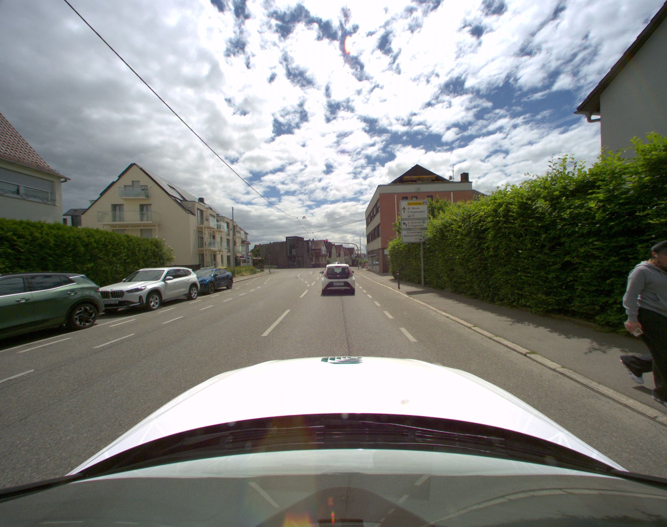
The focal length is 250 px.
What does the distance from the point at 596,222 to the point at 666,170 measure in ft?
3.41

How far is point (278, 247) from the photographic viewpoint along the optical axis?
7924 cm

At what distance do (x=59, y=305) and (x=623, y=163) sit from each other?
12.2 metres

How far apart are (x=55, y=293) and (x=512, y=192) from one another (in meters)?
12.1

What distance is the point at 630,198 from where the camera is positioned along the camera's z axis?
3.97 m

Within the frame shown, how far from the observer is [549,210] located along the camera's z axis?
5191mm

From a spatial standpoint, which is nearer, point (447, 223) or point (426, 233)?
point (447, 223)

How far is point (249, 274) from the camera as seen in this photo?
35.4 metres

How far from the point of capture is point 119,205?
27.4 metres

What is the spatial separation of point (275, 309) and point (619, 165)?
838 centimetres

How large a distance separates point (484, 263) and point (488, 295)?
1001 mm

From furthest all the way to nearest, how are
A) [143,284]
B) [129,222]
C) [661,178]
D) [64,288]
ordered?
[129,222] > [143,284] > [64,288] > [661,178]

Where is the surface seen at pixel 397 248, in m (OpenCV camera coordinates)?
(4.23, -0.98, 17.82)

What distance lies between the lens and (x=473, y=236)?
26.5 feet

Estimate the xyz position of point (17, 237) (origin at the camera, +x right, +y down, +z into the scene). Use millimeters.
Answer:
(-11107, -852, 8637)

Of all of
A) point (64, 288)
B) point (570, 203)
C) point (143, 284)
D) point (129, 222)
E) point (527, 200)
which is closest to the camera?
point (570, 203)

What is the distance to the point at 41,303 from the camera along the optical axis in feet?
19.7

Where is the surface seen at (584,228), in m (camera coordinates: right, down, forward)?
(4.59, -0.61, 4.65)

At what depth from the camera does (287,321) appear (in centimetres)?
666

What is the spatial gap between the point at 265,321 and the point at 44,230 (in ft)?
32.5

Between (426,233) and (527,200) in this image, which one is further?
(426,233)

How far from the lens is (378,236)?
32.7 meters
